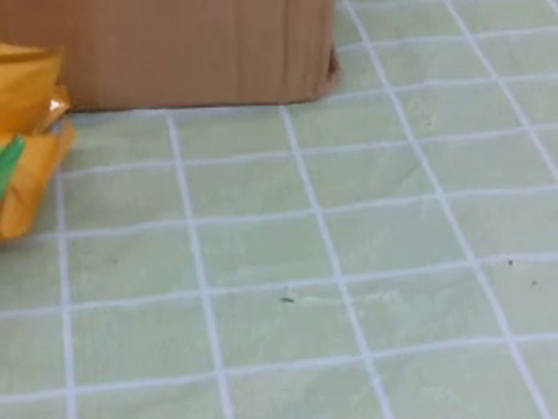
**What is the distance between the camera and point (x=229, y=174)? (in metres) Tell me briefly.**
The z-distance from the camera to point (x=229, y=174) is 0.443m.

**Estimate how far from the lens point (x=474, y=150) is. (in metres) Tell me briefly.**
Looking through the camera, point (x=474, y=150) is about 0.460m away.

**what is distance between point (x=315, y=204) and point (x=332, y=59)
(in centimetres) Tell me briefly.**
In the real scene, point (x=315, y=204) and point (x=332, y=59) are separated by 10.4cm, point to point.

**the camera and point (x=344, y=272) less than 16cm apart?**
no

